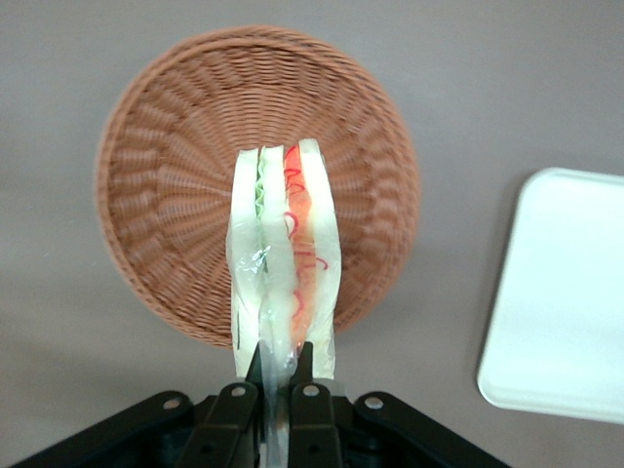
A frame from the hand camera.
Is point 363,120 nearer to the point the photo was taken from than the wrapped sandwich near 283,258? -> no
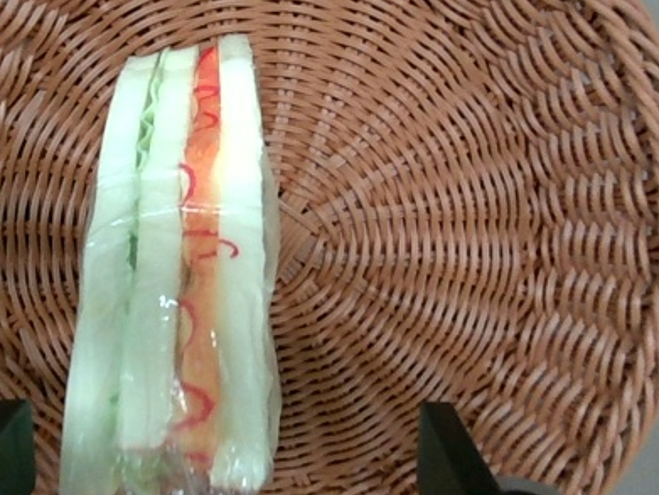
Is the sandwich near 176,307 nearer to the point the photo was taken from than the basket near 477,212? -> yes
